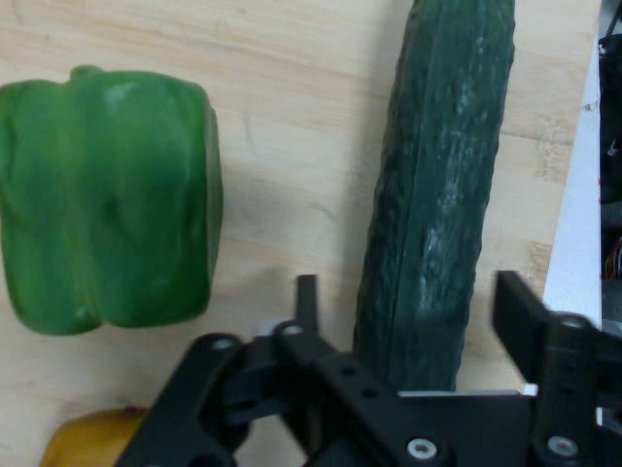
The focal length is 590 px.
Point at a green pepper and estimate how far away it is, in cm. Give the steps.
Position in the image: (111, 184)
Opposite edges: (111, 72), (111, 322)
Apparent size = 322 - 72 = 250 px
Real size ≈ 7.1 cm
Depth = focal length · real size / apparent size = 590 · 7.1 / 250 = 16.8 cm
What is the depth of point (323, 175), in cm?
22.7
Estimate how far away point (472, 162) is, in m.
0.190
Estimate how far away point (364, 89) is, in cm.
23.0
